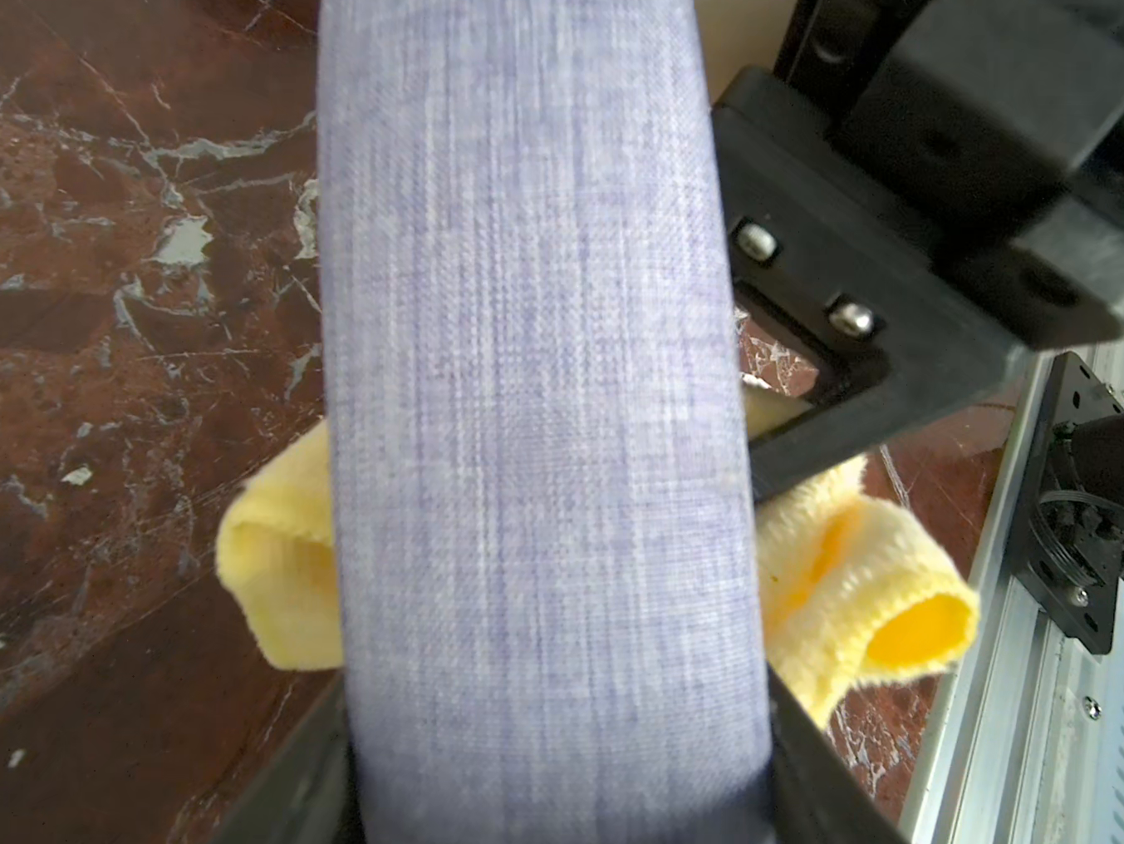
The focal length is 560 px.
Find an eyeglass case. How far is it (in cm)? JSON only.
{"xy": [541, 394], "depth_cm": 6.7}
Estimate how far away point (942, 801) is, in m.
0.237
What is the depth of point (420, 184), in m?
0.071
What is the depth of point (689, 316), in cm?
7.2
